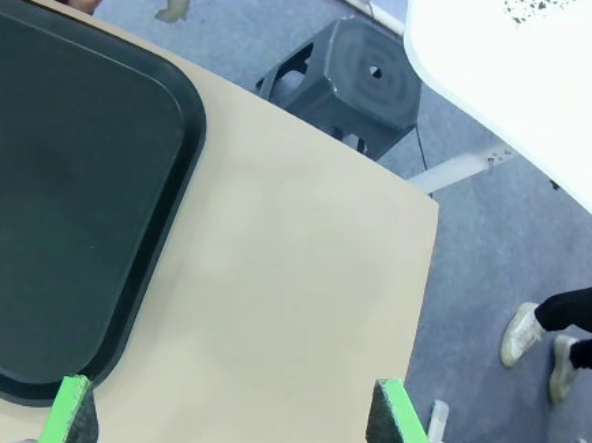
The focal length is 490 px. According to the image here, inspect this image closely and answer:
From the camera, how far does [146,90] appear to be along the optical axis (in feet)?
1.169

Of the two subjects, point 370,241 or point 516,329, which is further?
point 516,329

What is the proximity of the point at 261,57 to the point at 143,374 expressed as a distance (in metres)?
1.311

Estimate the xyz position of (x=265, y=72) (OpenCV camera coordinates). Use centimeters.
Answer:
(-8.7, -45.8, 146.8)

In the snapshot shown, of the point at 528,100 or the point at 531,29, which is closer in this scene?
the point at 528,100

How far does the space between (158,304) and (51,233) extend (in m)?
0.090

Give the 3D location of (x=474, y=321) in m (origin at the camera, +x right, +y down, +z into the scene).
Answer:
(0.628, 0.336, 1.625)

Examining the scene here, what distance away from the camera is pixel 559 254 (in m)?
1.973

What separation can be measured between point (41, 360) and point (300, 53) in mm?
1129

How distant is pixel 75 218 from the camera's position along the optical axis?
1.020 feet

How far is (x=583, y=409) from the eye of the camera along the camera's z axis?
1.888 metres

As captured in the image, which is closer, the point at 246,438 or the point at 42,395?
the point at 42,395

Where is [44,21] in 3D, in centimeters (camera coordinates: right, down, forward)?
(-19.0, -16.1, 32.6)

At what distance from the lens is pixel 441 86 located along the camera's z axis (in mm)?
530

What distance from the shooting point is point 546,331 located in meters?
1.680

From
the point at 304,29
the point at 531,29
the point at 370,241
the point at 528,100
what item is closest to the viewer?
the point at 370,241

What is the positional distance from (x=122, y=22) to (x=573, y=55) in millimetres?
1160

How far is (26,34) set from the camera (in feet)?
1.053

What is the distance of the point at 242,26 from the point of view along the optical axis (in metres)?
1.465

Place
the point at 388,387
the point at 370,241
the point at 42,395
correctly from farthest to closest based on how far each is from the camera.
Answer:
the point at 370,241
the point at 42,395
the point at 388,387

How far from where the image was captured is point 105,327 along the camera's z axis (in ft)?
0.996

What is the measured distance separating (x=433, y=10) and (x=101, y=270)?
487 mm

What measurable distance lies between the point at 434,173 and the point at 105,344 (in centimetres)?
73.7
